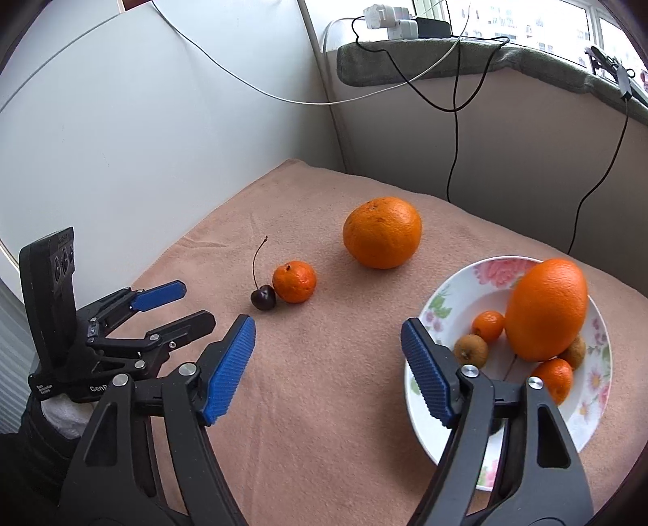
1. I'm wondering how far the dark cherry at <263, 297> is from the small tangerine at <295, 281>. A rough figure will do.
Estimated: 4cm.
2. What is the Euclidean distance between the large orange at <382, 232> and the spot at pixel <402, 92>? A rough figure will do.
It comes to 29cm.
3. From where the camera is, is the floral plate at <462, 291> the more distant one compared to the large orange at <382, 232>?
No
